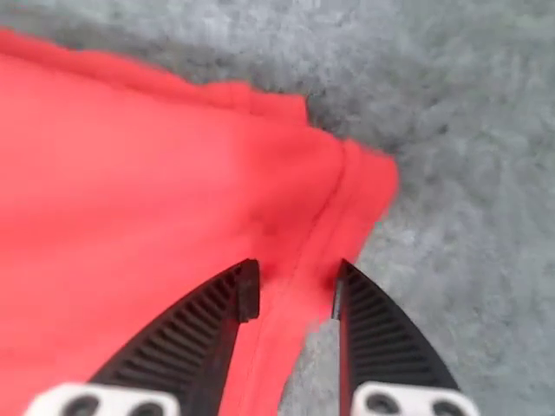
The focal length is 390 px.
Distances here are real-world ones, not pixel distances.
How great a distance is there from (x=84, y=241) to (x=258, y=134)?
73 millimetres

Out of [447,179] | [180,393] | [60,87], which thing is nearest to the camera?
[180,393]

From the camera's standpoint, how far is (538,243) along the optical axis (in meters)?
0.159

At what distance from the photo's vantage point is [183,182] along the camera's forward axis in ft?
0.433

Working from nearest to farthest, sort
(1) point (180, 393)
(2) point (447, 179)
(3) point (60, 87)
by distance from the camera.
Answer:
(1) point (180, 393)
(3) point (60, 87)
(2) point (447, 179)

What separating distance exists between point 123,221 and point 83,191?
16mm

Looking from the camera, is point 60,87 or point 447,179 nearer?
point 60,87

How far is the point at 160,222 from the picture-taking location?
0.138m

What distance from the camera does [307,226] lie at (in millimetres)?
138

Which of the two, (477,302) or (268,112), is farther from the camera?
(477,302)

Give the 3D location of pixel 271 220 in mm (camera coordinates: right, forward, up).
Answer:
(-1, 136, -6)

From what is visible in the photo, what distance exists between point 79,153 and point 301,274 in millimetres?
85

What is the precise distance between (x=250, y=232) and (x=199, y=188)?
0.077 ft

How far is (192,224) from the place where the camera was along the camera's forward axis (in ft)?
0.452

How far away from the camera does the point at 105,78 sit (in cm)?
12.5

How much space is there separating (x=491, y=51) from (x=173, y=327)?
13.4 centimetres

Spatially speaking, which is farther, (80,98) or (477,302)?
(477,302)

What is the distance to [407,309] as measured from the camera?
0.171m

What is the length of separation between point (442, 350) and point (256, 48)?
15.1 cm

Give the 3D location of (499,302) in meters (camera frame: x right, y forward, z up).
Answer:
(0.096, 0.169, -0.042)

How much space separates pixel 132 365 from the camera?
0.083 m

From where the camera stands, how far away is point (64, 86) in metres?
0.120

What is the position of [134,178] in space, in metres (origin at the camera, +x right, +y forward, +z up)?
(-0.047, 0.131, 0.009)
